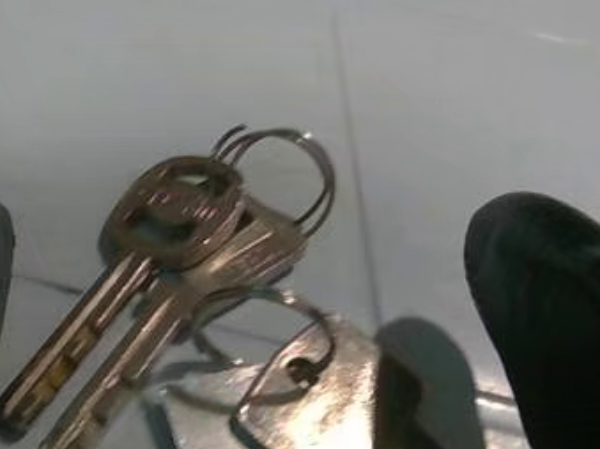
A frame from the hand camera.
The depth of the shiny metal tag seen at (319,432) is 100 millimeters.
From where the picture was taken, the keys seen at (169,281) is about 110 millimeters away.
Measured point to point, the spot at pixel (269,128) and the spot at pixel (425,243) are 36 millimeters apart.
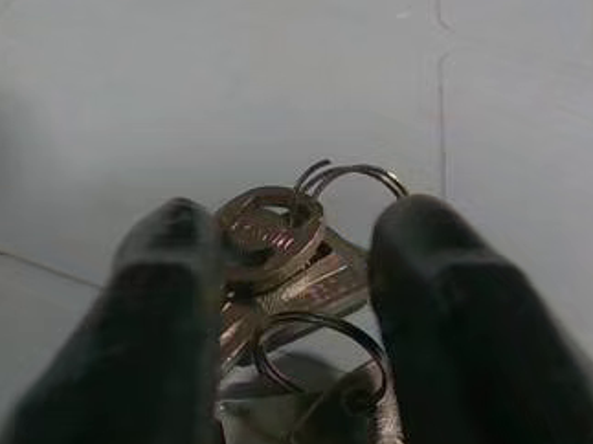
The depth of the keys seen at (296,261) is 123 millimeters.
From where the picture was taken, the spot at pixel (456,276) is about 78 millimeters away.
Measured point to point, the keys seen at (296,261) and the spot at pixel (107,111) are 56 millimeters apart.
